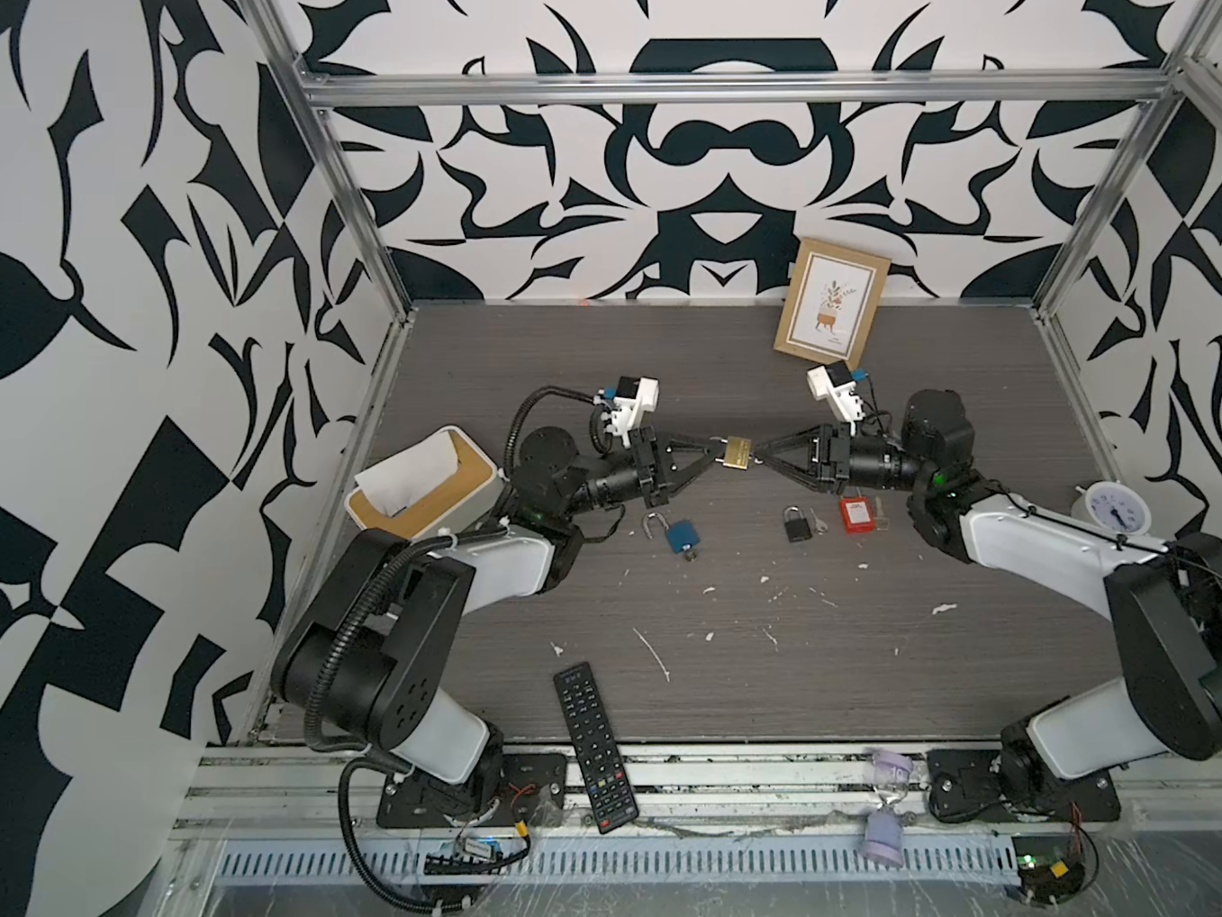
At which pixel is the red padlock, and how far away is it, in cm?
(857, 514), 96.1 cm
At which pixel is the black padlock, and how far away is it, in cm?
(797, 526), 96.3 cm
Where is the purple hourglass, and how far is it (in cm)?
(882, 844), 69.9 cm
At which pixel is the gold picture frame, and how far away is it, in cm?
(832, 301), 111.8 cm
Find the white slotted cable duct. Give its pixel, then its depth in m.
(696, 864), 0.716 m
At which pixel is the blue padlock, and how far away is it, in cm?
(680, 533), 96.1 cm
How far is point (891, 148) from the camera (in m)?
1.055
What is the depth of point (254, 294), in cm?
87.4
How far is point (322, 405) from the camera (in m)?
1.038
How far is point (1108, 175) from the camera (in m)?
1.070
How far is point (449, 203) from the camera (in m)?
1.114
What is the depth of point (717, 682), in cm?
83.3
